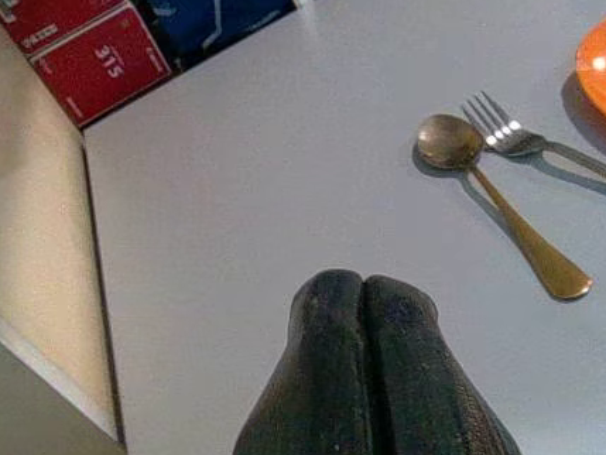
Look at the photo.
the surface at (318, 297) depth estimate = 0.084 m.
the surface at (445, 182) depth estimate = 0.378 m.
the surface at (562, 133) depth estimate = 0.371 m.
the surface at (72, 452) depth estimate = 0.308 m.
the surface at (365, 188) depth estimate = 0.409 m.
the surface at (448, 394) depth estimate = 0.064 m.
